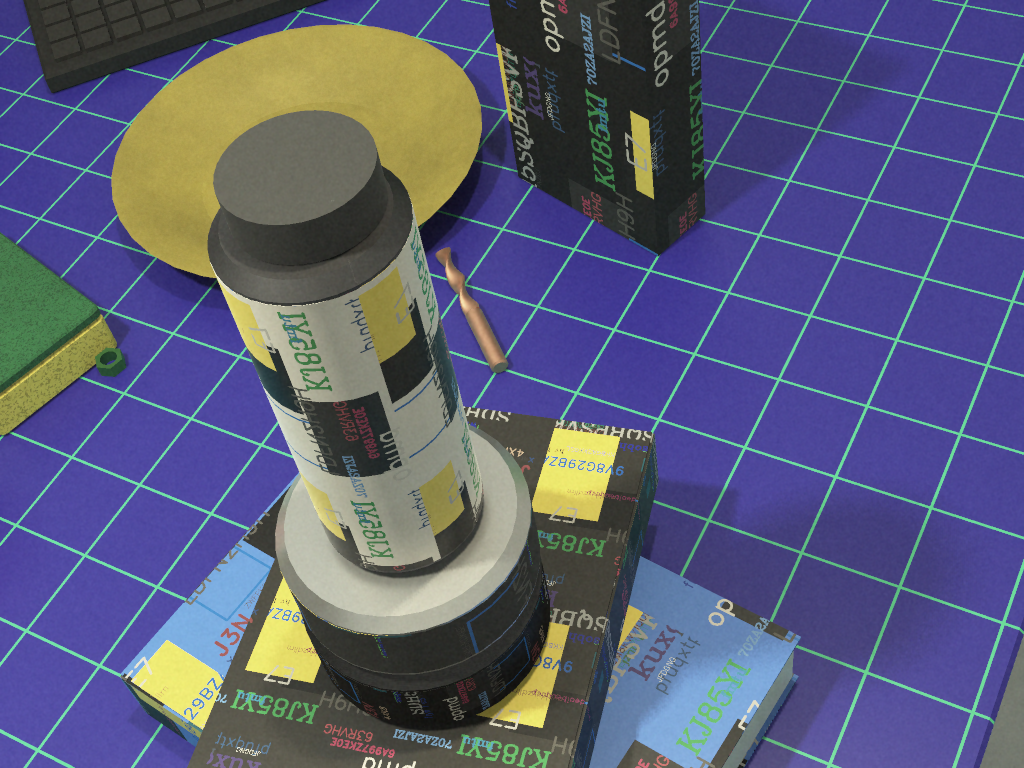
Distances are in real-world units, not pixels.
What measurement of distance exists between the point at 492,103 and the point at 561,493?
32.3cm

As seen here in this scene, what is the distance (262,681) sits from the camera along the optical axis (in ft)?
1.649

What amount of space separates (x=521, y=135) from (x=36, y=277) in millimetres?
255

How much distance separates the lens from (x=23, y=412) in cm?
67.9

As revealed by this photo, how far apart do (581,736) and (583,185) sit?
0.316 metres

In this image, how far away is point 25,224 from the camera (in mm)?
775

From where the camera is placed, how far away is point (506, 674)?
473 millimetres

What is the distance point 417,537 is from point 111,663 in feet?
0.758

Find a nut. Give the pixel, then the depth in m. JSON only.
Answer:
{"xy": [109, 357], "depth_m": 0.700}

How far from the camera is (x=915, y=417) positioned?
61.8 cm

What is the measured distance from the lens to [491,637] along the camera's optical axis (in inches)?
17.83

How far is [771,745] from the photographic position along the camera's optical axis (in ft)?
1.746

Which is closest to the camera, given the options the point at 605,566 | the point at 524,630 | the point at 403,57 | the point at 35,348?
the point at 524,630

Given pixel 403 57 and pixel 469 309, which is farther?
pixel 403 57

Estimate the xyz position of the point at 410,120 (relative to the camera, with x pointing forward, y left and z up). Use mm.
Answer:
(777, 56, 146)

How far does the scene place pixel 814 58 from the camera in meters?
0.777

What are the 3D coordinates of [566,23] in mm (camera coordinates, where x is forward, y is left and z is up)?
(627, -24, 161)

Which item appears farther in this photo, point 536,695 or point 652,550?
point 652,550

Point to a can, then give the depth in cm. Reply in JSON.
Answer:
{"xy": [362, 388], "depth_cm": 36.7}
